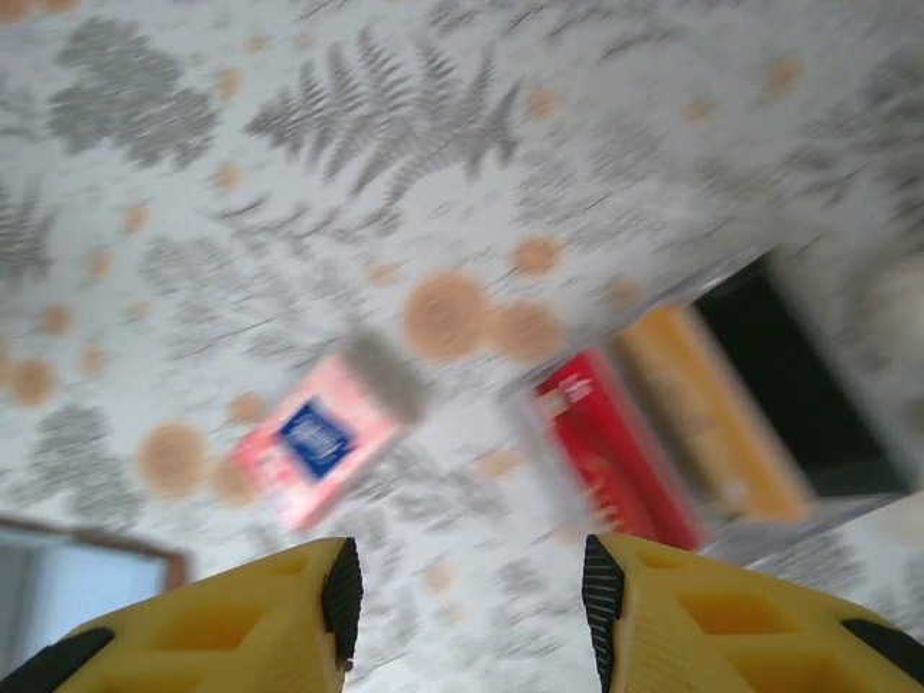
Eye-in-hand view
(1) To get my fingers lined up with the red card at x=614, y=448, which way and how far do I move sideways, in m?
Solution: 0.059 m to the right
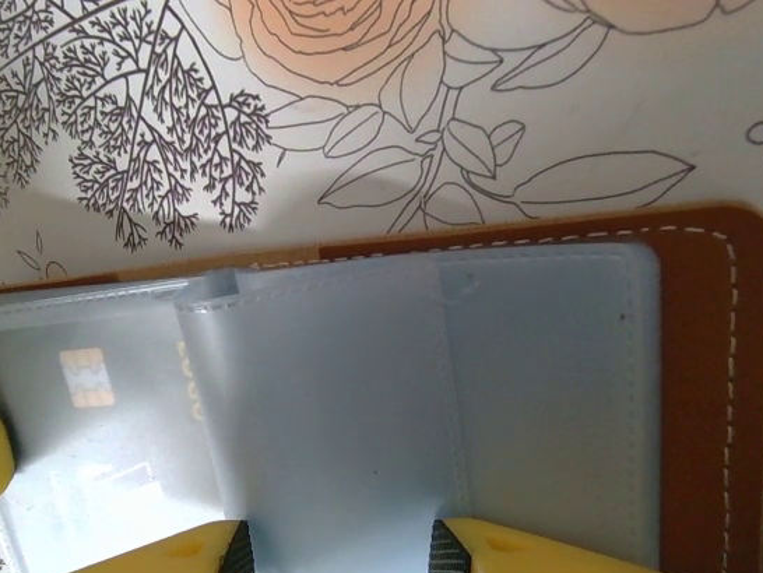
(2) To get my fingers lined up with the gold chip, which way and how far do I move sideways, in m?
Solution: 0.053 m to the left
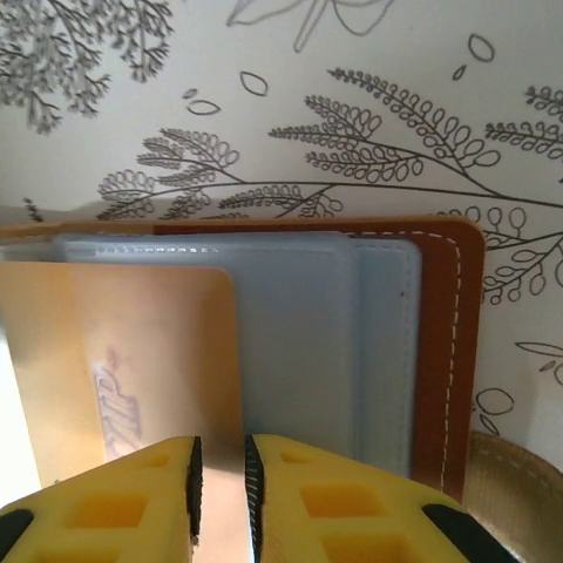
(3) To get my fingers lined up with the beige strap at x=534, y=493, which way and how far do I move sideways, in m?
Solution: 0.054 m to the right
